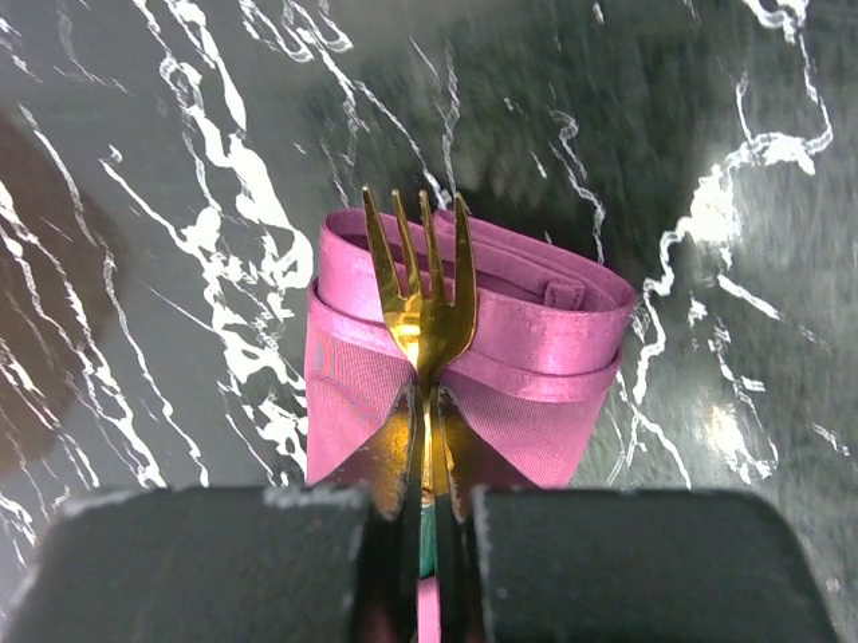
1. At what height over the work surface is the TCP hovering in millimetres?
The drop is 28 mm.
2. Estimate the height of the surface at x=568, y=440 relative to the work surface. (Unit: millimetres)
It's 22 mm up.
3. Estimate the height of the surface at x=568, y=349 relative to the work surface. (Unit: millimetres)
It's 27 mm up.
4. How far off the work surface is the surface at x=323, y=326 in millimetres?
It's 28 mm up.
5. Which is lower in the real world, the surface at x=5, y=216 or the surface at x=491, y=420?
It's the surface at x=5, y=216.
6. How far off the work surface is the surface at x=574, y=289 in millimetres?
Its height is 16 mm.
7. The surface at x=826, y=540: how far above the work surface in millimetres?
Its height is 0 mm.
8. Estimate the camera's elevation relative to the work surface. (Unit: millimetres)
It's 146 mm up.
